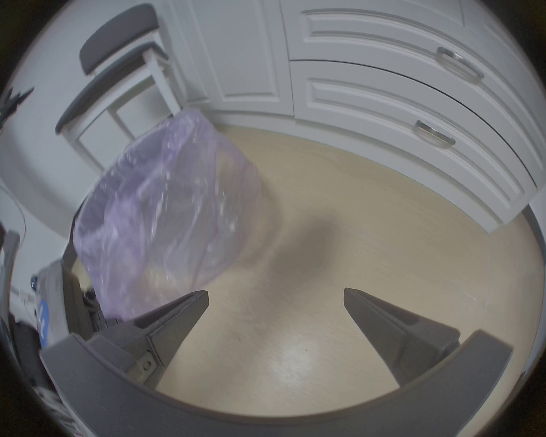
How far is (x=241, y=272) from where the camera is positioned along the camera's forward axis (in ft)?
0.959

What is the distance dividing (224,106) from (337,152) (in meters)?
0.532

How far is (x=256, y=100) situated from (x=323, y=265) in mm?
574

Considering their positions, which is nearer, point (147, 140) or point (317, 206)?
point (147, 140)

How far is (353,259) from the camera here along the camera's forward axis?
26.7cm

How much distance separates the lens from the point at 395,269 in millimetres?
238

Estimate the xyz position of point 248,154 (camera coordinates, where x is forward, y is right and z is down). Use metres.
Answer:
(0.489, -0.084, -0.224)

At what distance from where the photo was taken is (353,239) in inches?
11.33

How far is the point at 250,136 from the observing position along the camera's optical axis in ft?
1.829

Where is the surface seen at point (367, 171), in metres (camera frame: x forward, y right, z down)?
(0.374, 0.275, -0.137)

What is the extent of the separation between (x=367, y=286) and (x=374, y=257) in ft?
0.203

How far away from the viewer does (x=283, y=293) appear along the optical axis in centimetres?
25.9

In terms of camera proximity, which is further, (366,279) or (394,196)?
(394,196)

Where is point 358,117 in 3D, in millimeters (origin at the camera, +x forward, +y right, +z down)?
(310, 227, -269)

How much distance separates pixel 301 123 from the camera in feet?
1.435

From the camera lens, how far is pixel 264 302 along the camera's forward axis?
255 mm

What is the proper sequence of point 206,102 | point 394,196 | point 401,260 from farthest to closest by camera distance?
point 206,102 → point 394,196 → point 401,260

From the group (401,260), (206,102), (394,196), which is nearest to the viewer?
(401,260)

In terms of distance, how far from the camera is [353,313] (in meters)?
0.077

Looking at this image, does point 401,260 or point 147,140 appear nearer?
point 147,140

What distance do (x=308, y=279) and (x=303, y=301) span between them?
42 millimetres

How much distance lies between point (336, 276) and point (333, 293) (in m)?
0.034

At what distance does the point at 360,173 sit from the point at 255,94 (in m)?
0.442
